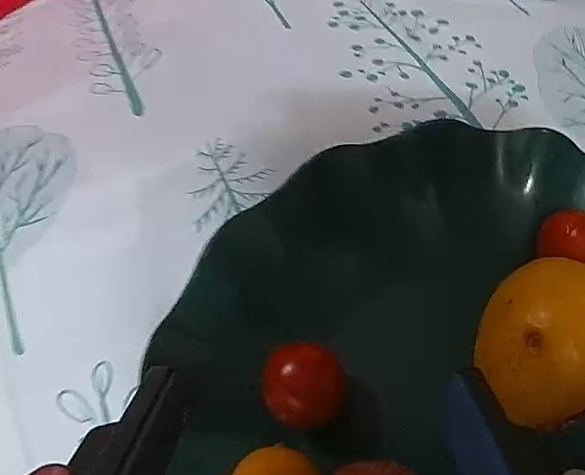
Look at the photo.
Operator: which of point (448, 287) and point (389, 60) does the camera see from farther away
1: point (389, 60)
2: point (448, 287)
Robot: 1
Operator: Say the depth of point (50, 79).
1: 0.427 meters
2: 0.261 meters
Robot: 2
Operator: Estimate the real-world distance between point (389, 60) and point (390, 435).
1: 0.178 meters
2: 0.838 meters
3: 0.387 meters
Robot: 1
Operator: Depth estimate for point (169, 240), please.
1: 0.133 meters
2: 0.084 meters
3: 0.209 meters
4: 0.329 meters
Robot: 3
